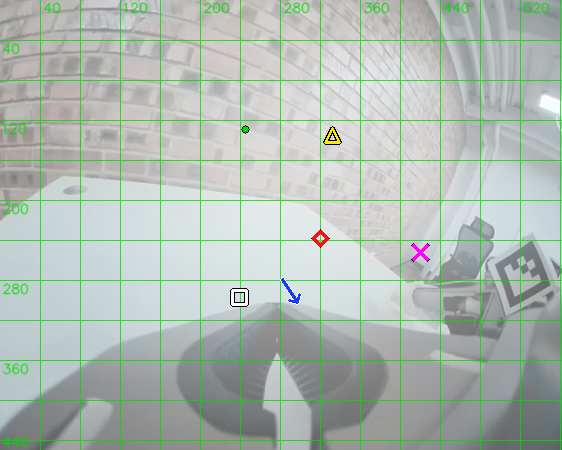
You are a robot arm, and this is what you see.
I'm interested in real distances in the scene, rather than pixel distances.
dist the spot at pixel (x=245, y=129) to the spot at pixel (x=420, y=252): 318.3 cm
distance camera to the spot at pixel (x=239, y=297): 19.8 cm
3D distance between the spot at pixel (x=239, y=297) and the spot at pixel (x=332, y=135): 65.1 cm
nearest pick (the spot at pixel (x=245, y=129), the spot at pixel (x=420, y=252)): the spot at pixel (x=245, y=129)
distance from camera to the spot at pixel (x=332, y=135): 60.9 cm
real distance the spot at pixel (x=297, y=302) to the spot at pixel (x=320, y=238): 24.2 cm
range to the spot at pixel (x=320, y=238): 44.0 cm
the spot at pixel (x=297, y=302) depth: 22.2 cm
